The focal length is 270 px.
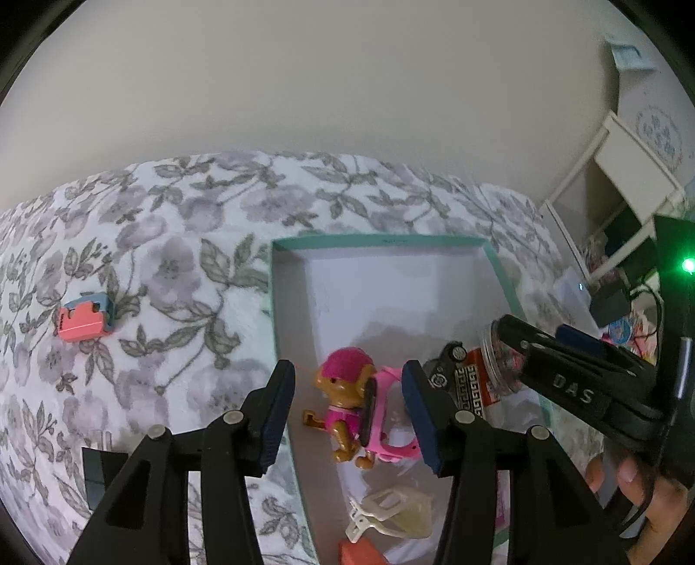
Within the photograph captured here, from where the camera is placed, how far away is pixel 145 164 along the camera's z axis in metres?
0.269

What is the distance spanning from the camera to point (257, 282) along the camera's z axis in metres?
0.222

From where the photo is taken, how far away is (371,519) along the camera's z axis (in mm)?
119

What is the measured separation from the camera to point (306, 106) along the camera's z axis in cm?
28.0

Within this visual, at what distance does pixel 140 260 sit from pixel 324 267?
0.616 ft

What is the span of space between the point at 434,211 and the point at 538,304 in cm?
18.3

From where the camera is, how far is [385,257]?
0.839ft

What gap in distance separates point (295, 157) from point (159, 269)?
0.218 m

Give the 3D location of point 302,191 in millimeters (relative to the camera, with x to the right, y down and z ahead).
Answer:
(-50, -121, 283)

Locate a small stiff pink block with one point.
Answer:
[83,320]

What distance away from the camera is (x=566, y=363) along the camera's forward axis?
3.42 inches

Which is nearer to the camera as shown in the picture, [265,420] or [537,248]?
[265,420]

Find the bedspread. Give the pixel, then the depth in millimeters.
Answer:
[183,270], 213 millimeters

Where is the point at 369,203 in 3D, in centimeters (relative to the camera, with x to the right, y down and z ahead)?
(2.6, -11.0, 29.4)

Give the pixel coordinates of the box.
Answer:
(275, 304)

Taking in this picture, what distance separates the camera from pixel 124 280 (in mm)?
194

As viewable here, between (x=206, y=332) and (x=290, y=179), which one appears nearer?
(x=206, y=332)

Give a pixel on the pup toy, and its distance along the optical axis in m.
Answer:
(348, 400), 0.161 m

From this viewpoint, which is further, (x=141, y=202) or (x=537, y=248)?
(x=537, y=248)

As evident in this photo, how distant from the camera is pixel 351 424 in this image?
15.7 cm

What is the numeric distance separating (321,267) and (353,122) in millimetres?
227
